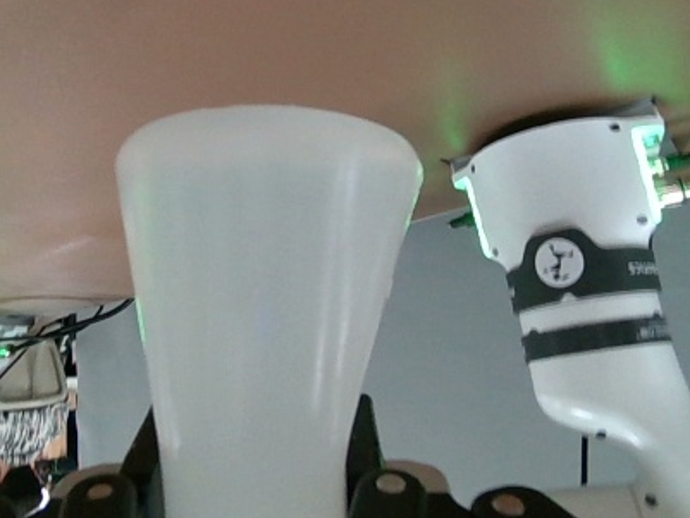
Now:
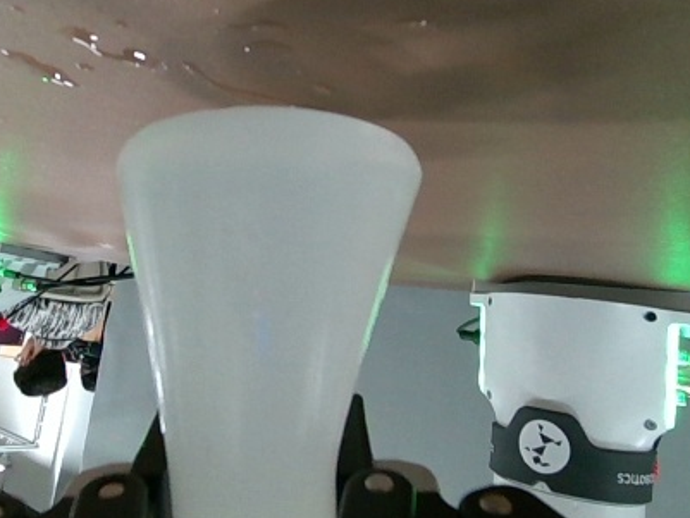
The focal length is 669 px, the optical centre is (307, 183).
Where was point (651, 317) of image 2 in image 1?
[615, 128]
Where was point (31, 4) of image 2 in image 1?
out of view
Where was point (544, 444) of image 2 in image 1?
[559, 260]
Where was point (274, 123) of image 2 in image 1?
moved
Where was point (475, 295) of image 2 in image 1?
[457, 173]
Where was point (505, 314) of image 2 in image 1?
[490, 169]
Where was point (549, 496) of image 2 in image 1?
[577, 303]
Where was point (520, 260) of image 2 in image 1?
[496, 86]
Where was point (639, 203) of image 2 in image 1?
out of view
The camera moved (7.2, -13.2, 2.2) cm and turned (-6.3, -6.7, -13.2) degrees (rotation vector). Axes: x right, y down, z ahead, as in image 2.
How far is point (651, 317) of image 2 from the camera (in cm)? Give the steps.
Same point in image 1: (615, 128)
Lens distortion: small
Corrected for the turn = (615, 128) rotated by (6.3, 6.7, 13.2) degrees = (732, 135)
Disparity in y = 135 - 317 = -182 px
Pixels from centre = 135 - 183 = -48 px
Depth = (focal length * move down - pixels from centre * move ahead) / disparity = (669 * (-13.2) - (-48) * 2.2) / (-182) = (-8830.8 - (-105.6)) / (-182) = -8725.2 / (-182) = 47.9 cm
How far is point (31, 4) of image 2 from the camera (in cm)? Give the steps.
Same point in image 1: out of view, so can't triangulate
Estimated depth ≈ 14.1 cm
